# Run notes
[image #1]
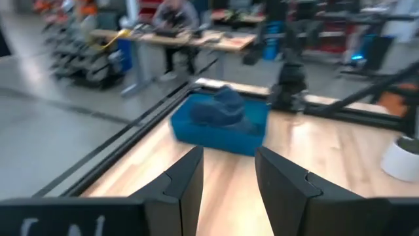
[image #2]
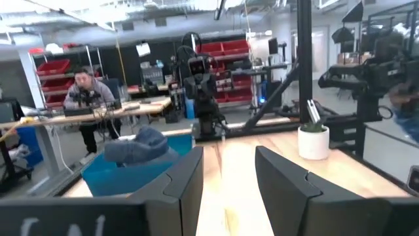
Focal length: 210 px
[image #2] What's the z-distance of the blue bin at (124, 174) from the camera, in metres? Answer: I'd say 0.48 m.
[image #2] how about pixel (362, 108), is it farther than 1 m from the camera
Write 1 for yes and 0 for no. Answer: 0
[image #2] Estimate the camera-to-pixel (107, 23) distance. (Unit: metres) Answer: 4.16 m or so.
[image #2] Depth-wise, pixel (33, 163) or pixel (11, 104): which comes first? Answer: Pixel (11, 104) is nearer the lens.
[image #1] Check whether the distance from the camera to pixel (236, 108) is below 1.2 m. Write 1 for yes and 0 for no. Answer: 1
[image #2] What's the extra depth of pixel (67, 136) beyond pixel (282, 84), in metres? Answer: 3.28 m.
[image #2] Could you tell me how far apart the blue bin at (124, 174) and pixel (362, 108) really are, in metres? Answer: I get 0.82 m.
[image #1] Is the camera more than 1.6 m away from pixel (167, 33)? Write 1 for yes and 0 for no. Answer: 1
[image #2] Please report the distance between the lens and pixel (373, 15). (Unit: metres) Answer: Approximately 2.24 m.
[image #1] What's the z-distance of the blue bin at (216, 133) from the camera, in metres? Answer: Estimated at 0.54 m.
